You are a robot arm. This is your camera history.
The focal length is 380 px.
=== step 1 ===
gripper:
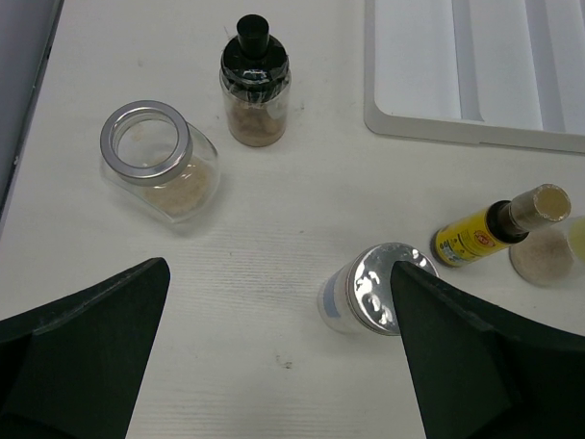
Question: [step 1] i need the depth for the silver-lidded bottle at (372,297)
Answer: 22.6 centimetres, roughly.

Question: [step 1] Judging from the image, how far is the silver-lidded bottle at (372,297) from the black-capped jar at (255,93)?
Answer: I get 19.3 centimetres.

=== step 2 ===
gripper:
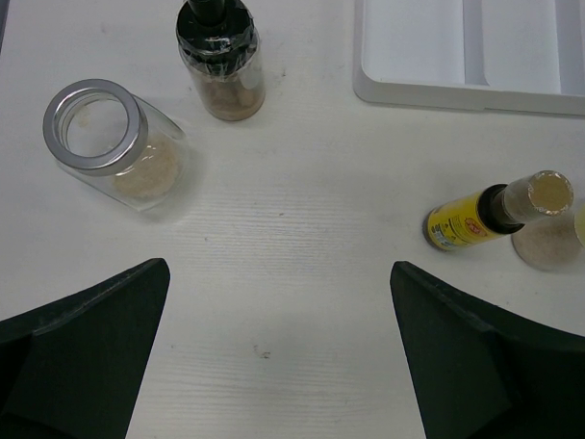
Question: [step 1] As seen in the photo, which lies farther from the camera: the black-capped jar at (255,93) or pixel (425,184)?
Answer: Pixel (425,184) is more distant.

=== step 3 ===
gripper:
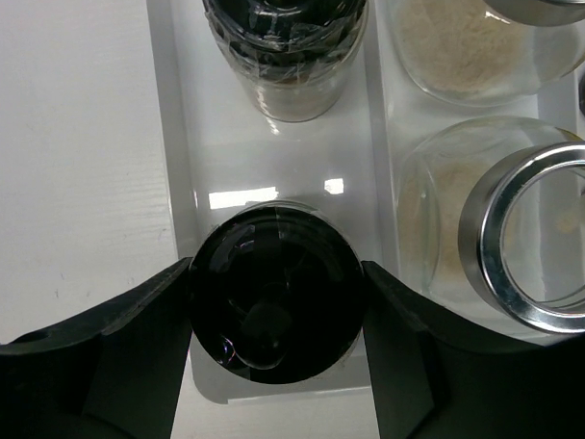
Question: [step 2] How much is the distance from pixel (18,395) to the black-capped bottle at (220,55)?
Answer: About 25.0 centimetres apart.

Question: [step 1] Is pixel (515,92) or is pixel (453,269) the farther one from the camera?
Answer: Pixel (515,92) is further.

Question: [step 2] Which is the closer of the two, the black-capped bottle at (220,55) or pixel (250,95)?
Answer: The black-capped bottle at (220,55), by the look of it.

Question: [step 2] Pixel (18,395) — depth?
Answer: Approximately 7.1 centimetres.

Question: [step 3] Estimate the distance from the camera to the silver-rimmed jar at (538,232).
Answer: I'd estimate 22.9 centimetres.

